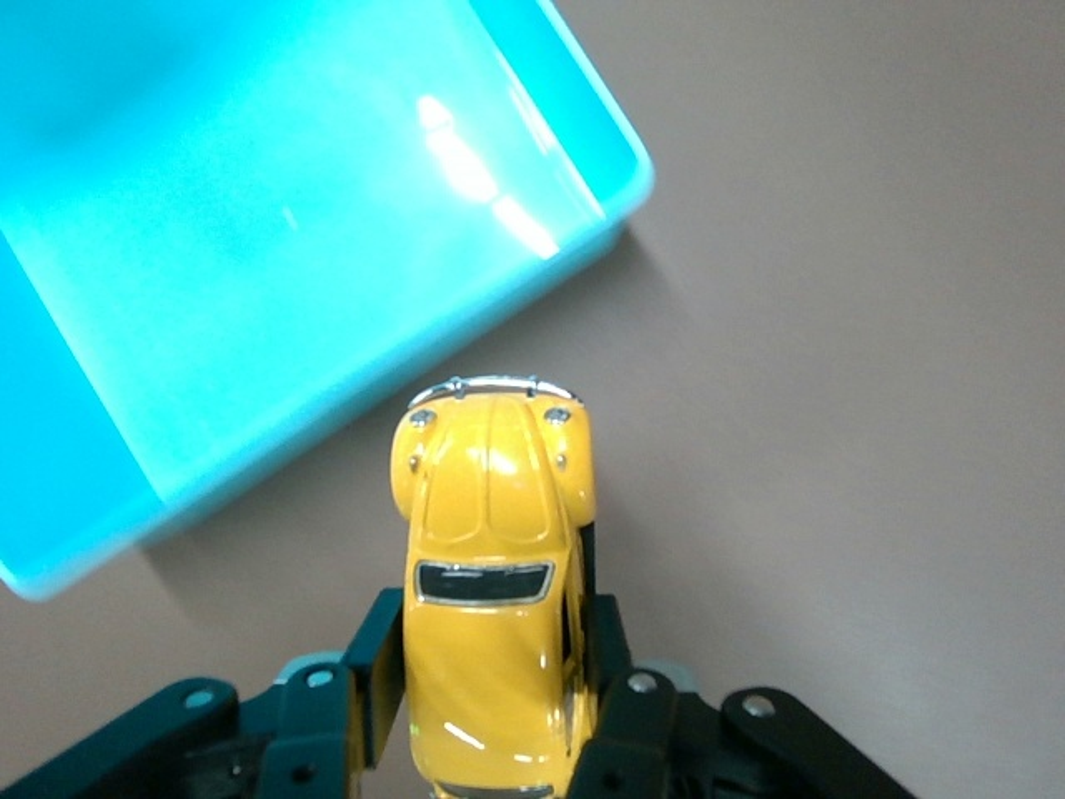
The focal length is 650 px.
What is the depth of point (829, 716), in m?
0.338
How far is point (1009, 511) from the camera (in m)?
0.329
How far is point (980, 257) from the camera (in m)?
0.328
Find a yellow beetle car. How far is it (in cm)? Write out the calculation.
Pixel: (495, 590)
Opposite edges: (405, 594), (584, 582)
Apparent size = sqrt((584 - 405)**2 + (594 - 582)**2) = 179 px
Actual size ~ 3.9 cm
Depth = focal length * actual size / apparent size = 650 * 3.9 / 179 = 14.2 cm
